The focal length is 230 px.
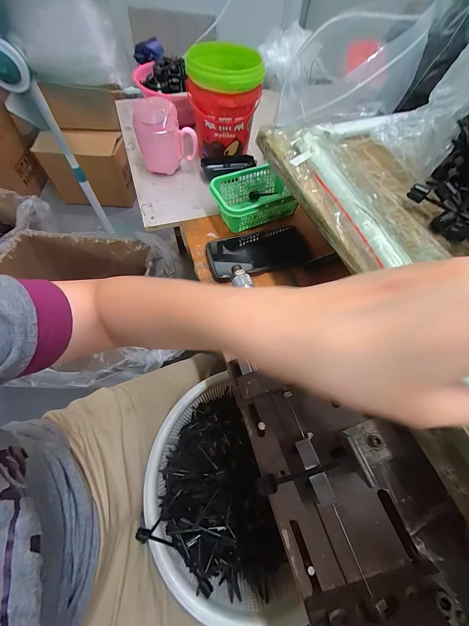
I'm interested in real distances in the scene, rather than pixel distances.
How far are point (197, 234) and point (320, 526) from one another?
0.405 m

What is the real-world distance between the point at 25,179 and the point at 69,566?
6.255 feet

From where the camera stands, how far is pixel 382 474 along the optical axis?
211 millimetres

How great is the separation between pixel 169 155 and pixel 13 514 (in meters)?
0.539

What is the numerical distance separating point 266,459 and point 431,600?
136 millimetres

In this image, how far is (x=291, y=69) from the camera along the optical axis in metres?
0.391

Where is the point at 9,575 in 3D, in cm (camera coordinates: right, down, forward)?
(-16.0, 18.6, 16.6)

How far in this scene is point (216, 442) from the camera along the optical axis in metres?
0.412

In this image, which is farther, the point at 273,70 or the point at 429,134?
the point at 273,70

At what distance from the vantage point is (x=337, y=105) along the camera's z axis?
1.155ft

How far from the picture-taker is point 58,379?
1.928 ft

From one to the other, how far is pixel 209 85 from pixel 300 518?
59.8cm

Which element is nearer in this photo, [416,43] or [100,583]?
[100,583]

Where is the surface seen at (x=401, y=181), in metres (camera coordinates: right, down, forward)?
(0.198, -0.155, 0.276)

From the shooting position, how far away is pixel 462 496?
20.5 cm

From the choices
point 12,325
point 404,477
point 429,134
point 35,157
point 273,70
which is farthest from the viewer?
point 35,157

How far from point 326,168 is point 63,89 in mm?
1575

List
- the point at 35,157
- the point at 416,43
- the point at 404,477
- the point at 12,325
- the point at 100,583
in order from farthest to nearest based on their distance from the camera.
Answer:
the point at 35,157 > the point at 416,43 > the point at 100,583 > the point at 404,477 > the point at 12,325

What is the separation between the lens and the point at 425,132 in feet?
0.790

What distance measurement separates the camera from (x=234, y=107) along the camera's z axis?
40.6 cm

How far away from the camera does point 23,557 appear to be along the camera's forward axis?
0.568 ft

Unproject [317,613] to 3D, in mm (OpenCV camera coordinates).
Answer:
(63, 230, 179)

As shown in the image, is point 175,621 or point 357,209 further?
point 175,621
